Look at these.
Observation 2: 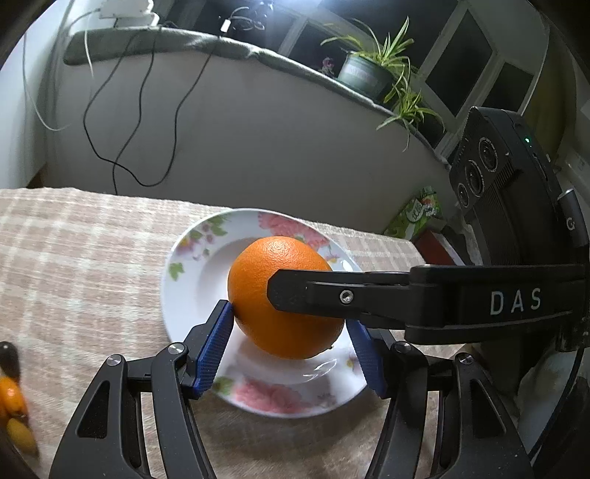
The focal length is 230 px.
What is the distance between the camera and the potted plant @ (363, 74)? 44.1 centimeters
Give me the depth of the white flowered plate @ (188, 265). 14.7 centimeters
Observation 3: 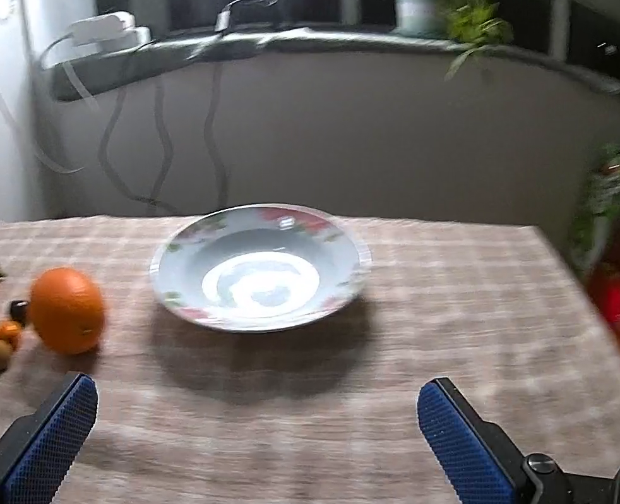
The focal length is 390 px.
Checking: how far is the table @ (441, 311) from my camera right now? 31.9 centimeters
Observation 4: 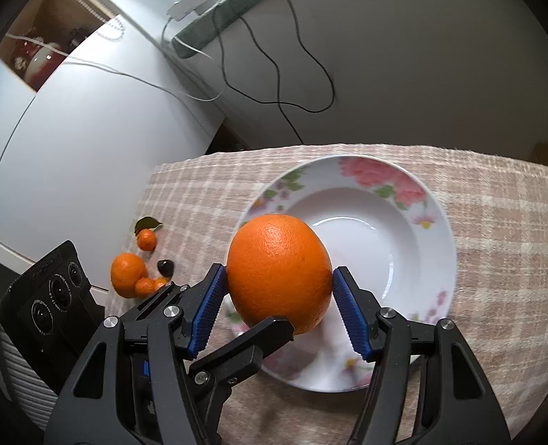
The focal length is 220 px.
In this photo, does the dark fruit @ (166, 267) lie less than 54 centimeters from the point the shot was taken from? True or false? True
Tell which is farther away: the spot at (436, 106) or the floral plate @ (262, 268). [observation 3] The spot at (436, 106)
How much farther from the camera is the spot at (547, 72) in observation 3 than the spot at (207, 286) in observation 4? 49.7 centimeters
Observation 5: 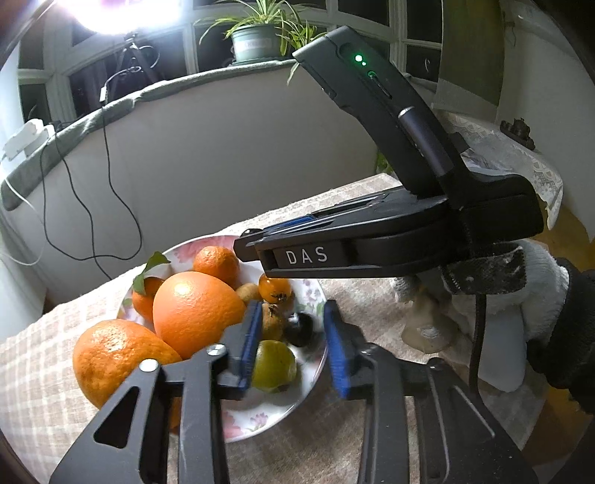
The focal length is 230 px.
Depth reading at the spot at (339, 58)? 6.3 centimeters
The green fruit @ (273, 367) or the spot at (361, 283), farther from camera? The spot at (361, 283)
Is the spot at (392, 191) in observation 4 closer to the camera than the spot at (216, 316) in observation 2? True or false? False
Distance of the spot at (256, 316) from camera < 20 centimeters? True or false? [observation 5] True
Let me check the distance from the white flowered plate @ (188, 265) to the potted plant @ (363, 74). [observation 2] 60.0 centimeters
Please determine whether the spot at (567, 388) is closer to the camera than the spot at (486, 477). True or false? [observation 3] False
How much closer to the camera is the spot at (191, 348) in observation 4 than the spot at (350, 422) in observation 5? 5.8 centimeters
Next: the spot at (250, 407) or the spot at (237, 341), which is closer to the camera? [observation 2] The spot at (250, 407)
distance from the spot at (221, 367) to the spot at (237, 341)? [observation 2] 3.2 centimeters
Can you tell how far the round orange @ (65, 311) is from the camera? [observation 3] 23.3 centimeters
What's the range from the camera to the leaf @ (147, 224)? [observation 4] 32.4 centimeters
